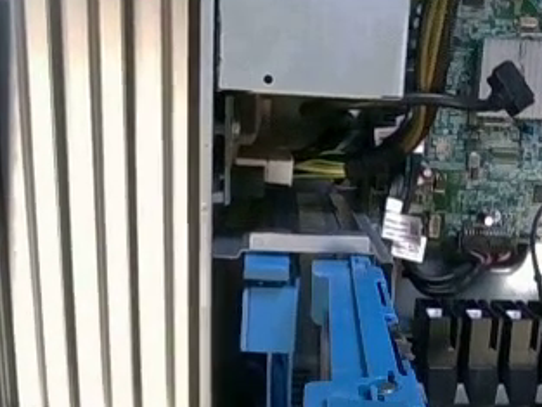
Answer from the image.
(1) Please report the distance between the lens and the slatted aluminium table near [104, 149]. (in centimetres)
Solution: 40.8 centimetres
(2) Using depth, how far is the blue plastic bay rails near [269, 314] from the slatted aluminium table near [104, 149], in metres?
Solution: 0.192 metres
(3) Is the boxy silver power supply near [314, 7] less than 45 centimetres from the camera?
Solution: yes
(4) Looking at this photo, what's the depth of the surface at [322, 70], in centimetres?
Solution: 23.2 centimetres
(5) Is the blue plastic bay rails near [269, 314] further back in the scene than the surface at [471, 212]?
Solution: no
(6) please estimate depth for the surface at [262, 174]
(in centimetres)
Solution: 27.3 centimetres
